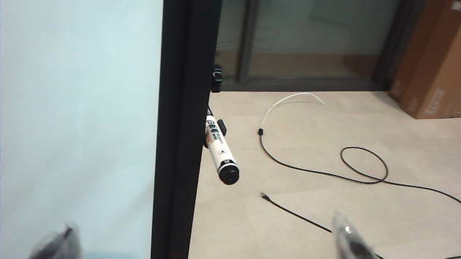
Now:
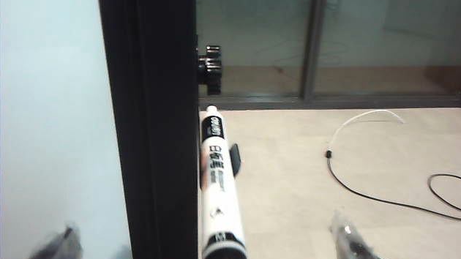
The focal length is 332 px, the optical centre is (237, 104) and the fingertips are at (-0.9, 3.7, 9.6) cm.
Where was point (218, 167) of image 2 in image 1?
[216, 132]
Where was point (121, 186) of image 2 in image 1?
[154, 146]
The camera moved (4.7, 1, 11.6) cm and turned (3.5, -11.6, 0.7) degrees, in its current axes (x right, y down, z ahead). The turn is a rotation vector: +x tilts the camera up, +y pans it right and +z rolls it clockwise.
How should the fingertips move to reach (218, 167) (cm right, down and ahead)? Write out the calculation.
Same point in image 1: (216, 132)
Lens distortion: small
Without the rotation = (216, 132) rotated by (-3.5, 11.6, -0.7) degrees = (284, 153)
Disparity in x = 284 - 218 = 66 px
Pixels from centre = 284 - 237 = 47 px
Depth = (focal length * move right - pixels from centre * move ahead) / disparity = (332 * 4.7 - 47 * 11.6) / 66 = (1560.4 - 545.2) / 66 = 1015.2 / 66 = 15.4 cm
Right of the camera = (x - centre x) * depth / focal length = (218 - 237) * 15.4 / 332 = -0.9 cm
Down from the camera = (y - centre y) * depth / focal length = (167 - 104) * 15.4 / 332 = 2.9 cm
From the fingertips = (right, down, depth) - fingertips = (-0.9, 2.9, 15.4) - (-0.9, 3.7, 9.6) = (0.0, -0.8, 5.8) cm
Between the fingers? no
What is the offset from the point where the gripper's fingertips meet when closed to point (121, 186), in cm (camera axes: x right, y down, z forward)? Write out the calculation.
Same point in image 1: (154, 146)
Lens distortion: small
Without the rotation = (154, 146) rotated by (-3.5, 11.6, -0.7) degrees = (223, 166)
Disparity in x = 223 - 121 = 102 px
Pixels from centre = 223 - 237 = -14 px
Depth = (focal length * move right - pixels from centre * move ahead) / disparity = (332 * 4.7 - (-14) * 11.6) / 102 = (1560.4 - (-162.4)) / 102 = 1722.8 / 102 = 16.9 cm
Right of the camera = (x - centre x) * depth / focal length = (121 - 237) * 16.9 / 332 = -5.9 cm
Down from the camera = (y - centre y) * depth / focal length = (186 - 104) * 16.9 / 332 = 4.2 cm
From the fingertips = (right, down, depth) - fingertips = (-5.9, 4.2, 16.9) - (-0.9, 3.7, 9.6) = (-5.0, 0.5, 7.3) cm
Between the fingers? no
